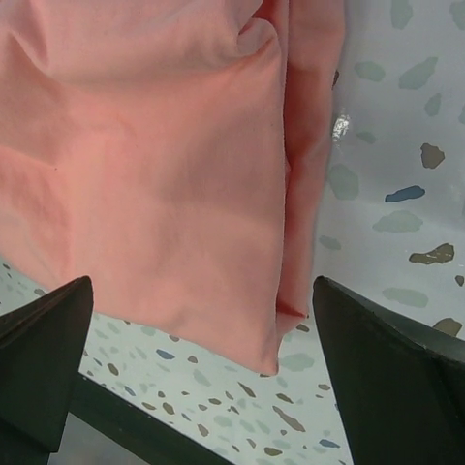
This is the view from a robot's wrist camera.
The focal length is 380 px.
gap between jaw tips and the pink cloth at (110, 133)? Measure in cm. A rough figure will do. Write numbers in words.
ten centimetres

